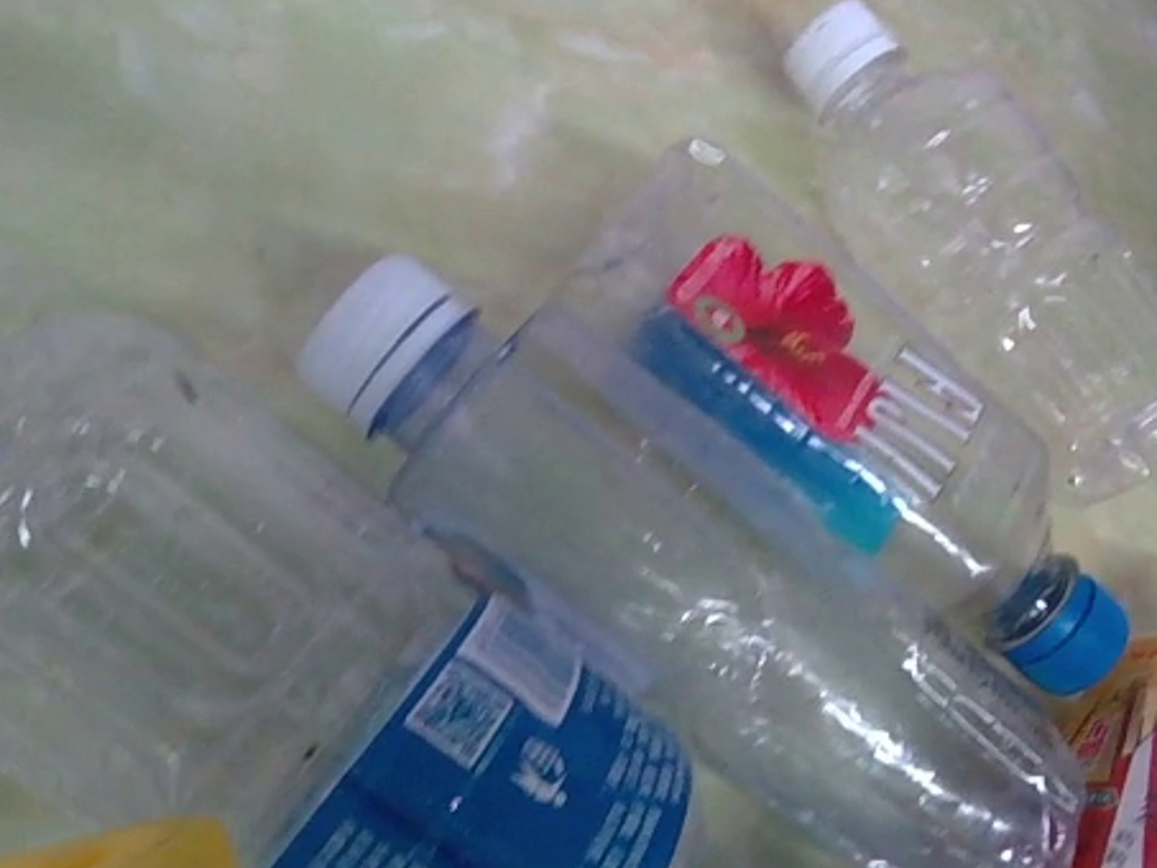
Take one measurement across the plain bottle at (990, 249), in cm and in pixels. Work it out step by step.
Actual size ≈ 16.0 cm
Edges: (815, 19), (1155, 465)
Size in the image = √((1155 − 815)² + (465 − 19)²) = 561 px
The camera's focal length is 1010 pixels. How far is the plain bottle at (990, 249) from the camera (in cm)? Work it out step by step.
Distance from the camera = focal length × actual size / size in the image = 1010 × 16.0 / 561 = 28.8 cm
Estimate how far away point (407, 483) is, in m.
0.179
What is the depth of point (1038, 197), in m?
0.277
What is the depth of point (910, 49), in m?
0.380
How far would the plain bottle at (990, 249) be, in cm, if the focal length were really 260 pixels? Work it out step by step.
Distance from the camera = focal length × actual size / size in the image = 260 × 16.0 / 561 = 7.4 cm
